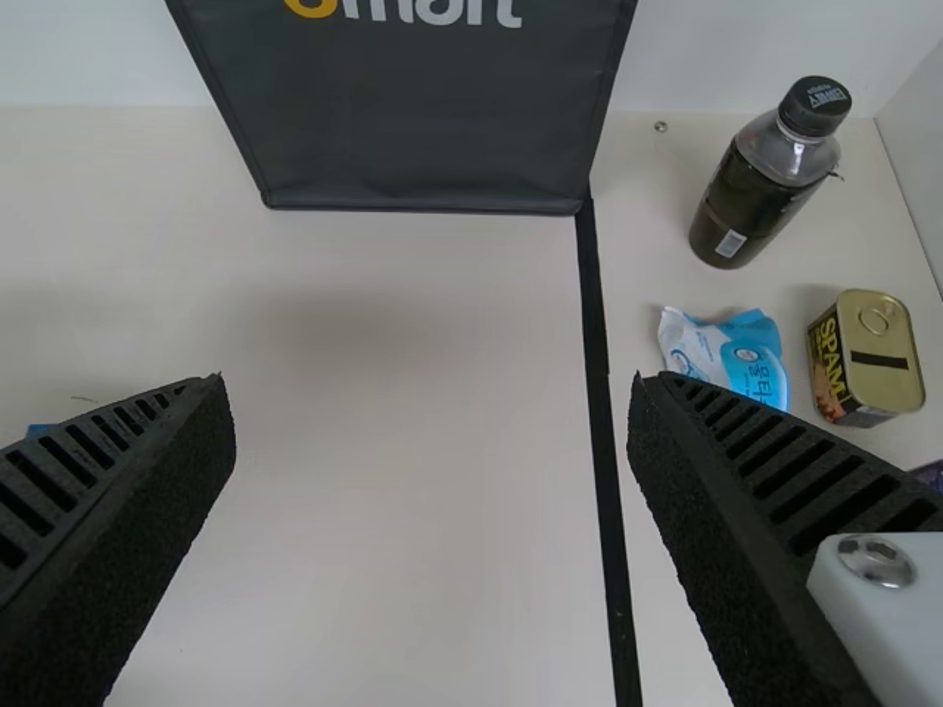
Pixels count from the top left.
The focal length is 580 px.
Input: Can I get the width of the bottle near x=752, y=193?
Output: 0.074 metres.
Input: What is the real-world size of the bottle near x=752, y=193 at its longest?
Output: 0.170 metres.
Input: Distance of the blue-white packet near x=731, y=355 from the lens?
Output: 0.429 metres.
Input: How far back from the lens is the tin near x=871, y=358?
Output: 0.443 metres.
